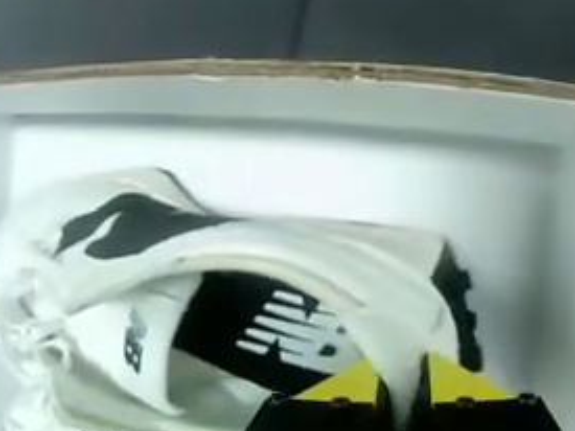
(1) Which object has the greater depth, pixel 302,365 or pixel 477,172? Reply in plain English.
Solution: Farther: pixel 477,172
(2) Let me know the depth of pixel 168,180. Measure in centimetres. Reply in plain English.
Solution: Around 23.7 centimeters.
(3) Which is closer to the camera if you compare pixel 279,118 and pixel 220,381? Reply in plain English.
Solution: Pixel 220,381, I think.
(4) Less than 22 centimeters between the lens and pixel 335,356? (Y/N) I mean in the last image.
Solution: Y
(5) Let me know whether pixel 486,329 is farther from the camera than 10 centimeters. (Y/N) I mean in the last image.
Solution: Y
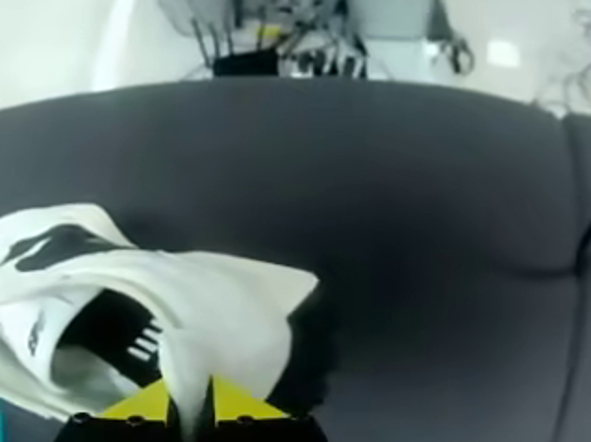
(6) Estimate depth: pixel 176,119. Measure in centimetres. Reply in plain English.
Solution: Its depth is about 36.9 centimeters.
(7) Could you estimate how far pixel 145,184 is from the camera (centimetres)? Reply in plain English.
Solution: Close to 36.0 centimeters.
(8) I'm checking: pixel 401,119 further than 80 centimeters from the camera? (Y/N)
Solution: N
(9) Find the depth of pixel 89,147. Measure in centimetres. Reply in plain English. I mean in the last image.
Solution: Approximately 37.8 centimeters.
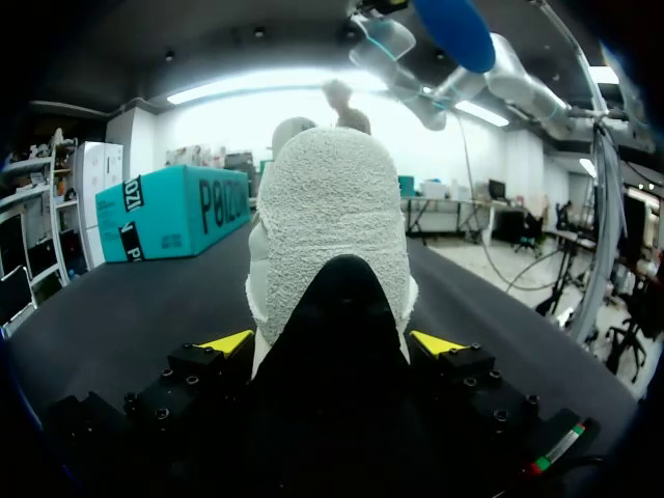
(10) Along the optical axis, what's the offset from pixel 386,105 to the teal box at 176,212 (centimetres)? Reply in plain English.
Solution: Something like -250.8 centimeters.
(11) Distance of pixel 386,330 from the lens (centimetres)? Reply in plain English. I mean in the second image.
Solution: Its depth is about 31.1 centimeters.
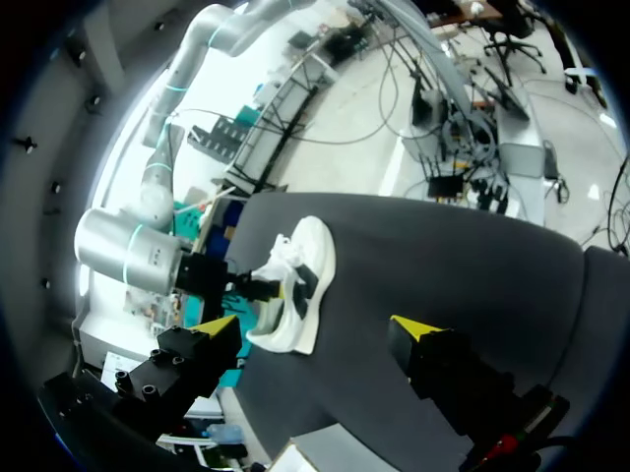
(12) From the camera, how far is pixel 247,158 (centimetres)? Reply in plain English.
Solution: Around 304.9 centimeters.
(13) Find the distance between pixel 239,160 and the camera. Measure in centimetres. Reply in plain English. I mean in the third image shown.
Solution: Pixel 239,160 sits about 240.7 centimeters away.
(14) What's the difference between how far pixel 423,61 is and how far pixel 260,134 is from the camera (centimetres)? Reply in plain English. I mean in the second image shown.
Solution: About 69.3 centimeters further away.
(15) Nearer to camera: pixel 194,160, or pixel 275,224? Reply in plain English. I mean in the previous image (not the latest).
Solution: Pixel 275,224 is nearer the lens.
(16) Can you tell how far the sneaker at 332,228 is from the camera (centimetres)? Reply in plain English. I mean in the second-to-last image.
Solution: Estimated at 7.9 centimeters.
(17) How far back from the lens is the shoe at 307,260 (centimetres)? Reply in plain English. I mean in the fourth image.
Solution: About 39.5 centimeters from the camera.
